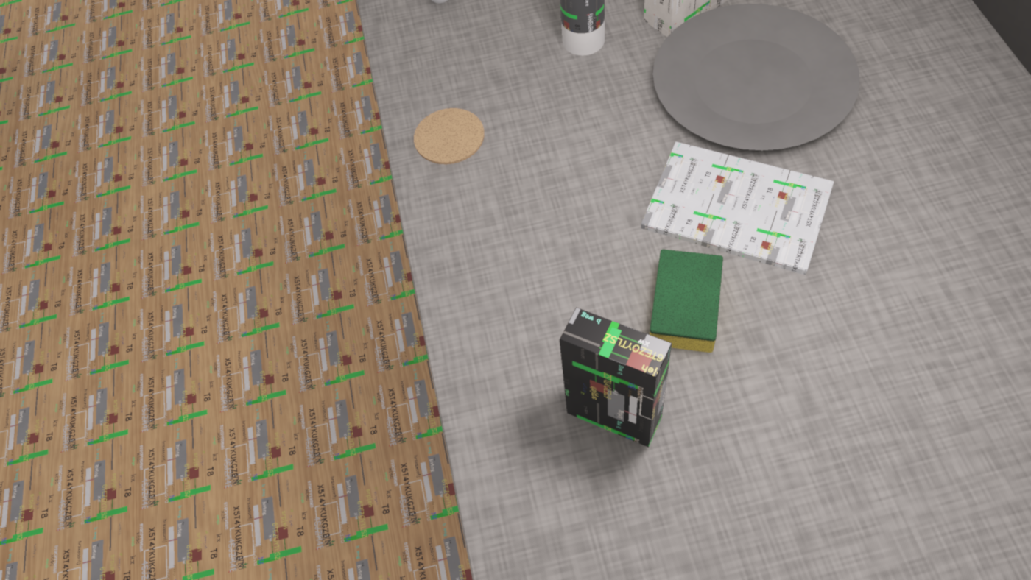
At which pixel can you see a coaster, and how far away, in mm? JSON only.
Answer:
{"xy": [448, 136], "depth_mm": 1142}

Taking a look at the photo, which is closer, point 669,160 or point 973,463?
point 973,463

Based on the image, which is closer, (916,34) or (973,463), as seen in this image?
(973,463)

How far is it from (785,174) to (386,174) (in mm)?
1246

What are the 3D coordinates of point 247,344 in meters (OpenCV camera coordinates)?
(-0.593, 0.120, 1.892)

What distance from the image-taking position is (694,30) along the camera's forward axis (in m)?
1.19

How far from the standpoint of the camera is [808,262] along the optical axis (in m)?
0.98

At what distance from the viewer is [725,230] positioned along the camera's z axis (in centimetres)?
101.7

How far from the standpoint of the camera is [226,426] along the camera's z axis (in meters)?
1.79

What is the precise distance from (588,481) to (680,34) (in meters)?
0.65

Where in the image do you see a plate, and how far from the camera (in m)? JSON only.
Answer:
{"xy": [756, 76], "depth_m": 1.146}

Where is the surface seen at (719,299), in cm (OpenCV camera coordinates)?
(22.4, 1.0, 94.3)

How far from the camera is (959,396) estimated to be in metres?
0.90

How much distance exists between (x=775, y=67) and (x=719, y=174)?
0.675ft

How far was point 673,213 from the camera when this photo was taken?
1.04 metres

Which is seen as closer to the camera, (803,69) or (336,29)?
(803,69)

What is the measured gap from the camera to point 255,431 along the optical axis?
70.08 inches

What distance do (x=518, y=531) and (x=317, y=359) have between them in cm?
108.3

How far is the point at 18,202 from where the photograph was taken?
7.120ft
